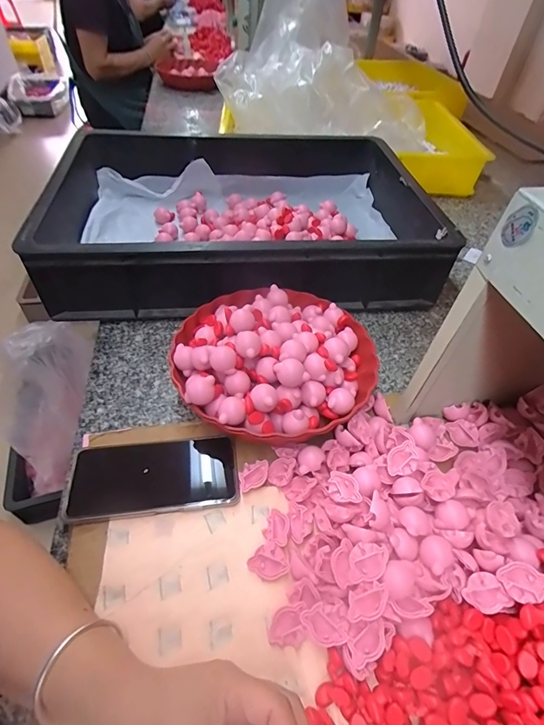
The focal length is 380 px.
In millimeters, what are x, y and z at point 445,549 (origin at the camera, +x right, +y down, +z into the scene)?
(148, 160, 324)

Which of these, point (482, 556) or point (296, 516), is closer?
point (482, 556)

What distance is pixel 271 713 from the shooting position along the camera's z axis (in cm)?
22.2

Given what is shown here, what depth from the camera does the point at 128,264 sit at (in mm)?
473

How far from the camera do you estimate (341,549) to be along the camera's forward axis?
13.10 inches

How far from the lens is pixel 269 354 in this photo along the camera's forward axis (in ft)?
1.395

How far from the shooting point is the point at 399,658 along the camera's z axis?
294mm

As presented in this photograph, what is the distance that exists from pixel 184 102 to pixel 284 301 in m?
1.079

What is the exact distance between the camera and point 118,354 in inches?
20.19

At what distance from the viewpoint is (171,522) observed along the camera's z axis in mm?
368

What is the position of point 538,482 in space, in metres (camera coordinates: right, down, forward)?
(0.272, 0.123, 0.388)

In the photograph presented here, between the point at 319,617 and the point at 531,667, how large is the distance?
6.06 inches

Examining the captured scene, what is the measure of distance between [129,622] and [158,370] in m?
0.275

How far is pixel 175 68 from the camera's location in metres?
1.377

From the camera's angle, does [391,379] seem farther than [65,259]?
Yes

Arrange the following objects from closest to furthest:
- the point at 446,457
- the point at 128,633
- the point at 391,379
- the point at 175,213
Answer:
the point at 128,633
the point at 446,457
the point at 391,379
the point at 175,213

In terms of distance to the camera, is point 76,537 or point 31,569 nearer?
point 31,569

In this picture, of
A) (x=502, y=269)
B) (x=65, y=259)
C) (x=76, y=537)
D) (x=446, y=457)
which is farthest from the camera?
(x=65, y=259)

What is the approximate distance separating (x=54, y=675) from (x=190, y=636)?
0.100m

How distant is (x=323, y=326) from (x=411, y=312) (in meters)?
0.198

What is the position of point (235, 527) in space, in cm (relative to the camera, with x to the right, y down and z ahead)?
(-3.5, 15.9, 36.8)

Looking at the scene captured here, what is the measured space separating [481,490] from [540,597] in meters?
0.098

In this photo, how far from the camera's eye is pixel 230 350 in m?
0.408
